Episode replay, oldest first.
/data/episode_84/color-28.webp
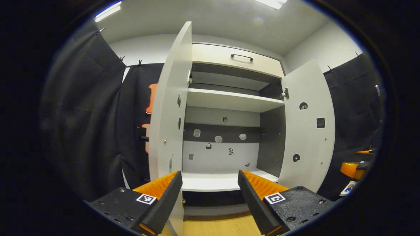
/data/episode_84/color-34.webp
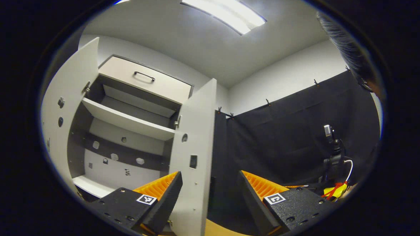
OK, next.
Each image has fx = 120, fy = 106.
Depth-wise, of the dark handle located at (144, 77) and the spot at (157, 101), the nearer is the dark handle located at (144, 77).
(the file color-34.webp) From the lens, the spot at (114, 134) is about 0.355 m away.
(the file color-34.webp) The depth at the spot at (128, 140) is 0.389 m.
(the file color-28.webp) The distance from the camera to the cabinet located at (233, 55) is 0.192 m.
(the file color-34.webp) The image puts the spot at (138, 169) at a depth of 0.376 m.
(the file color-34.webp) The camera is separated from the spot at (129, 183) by 0.318 m.
